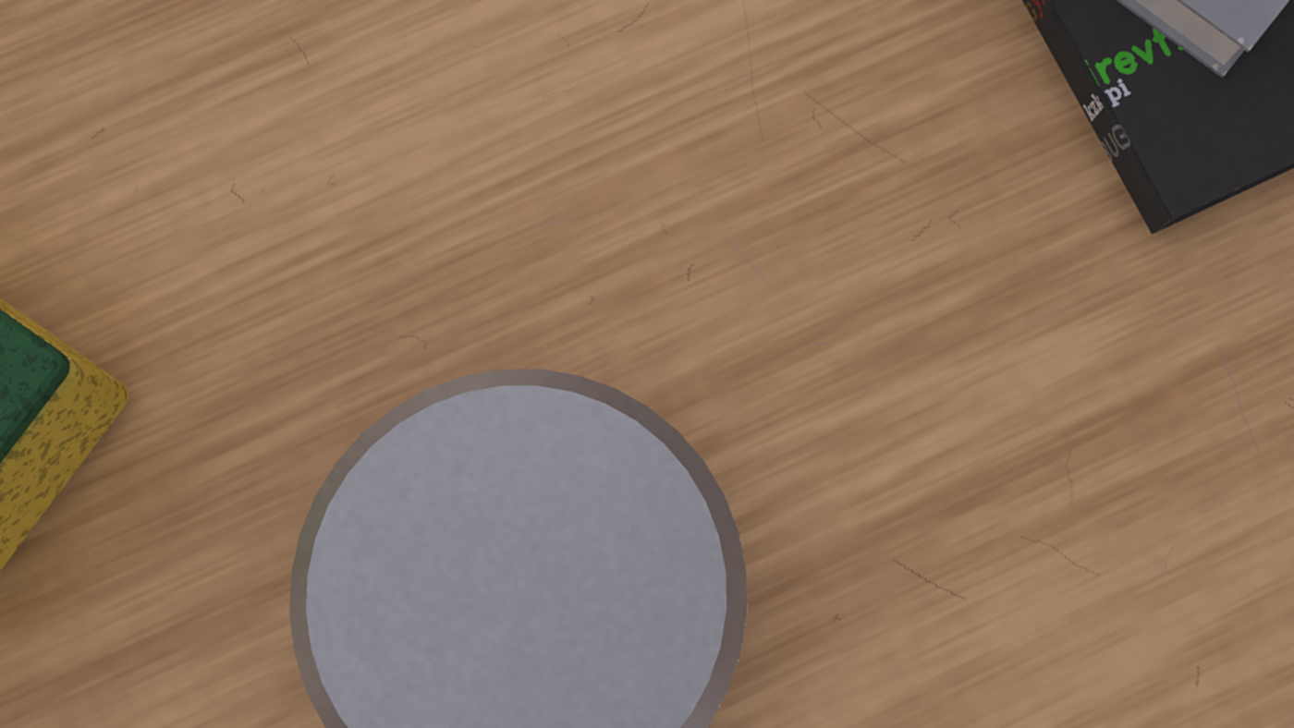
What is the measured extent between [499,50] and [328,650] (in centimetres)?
13.8

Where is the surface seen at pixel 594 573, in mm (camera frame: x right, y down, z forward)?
(-10, 38, 269)

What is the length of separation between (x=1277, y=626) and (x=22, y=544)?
0.853 ft

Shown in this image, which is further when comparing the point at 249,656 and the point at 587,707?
the point at 249,656

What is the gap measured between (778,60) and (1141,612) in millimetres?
141

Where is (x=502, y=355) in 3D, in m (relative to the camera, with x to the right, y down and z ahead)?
(-0.031, -0.002, 0.313)

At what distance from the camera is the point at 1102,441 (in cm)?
30.9

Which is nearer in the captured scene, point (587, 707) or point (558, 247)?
point (587, 707)

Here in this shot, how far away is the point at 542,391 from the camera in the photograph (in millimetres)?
275

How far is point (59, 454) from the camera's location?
29.4 cm

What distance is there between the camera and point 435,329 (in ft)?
1.029

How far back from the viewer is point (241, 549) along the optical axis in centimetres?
30.5

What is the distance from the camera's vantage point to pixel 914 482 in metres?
0.307

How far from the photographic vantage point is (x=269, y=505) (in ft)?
1.005

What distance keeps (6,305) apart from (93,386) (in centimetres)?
3.1

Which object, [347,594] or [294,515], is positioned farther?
[294,515]

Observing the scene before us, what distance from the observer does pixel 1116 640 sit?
0.988ft

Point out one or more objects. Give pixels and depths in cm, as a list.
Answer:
- can (518,565): 26.9 cm
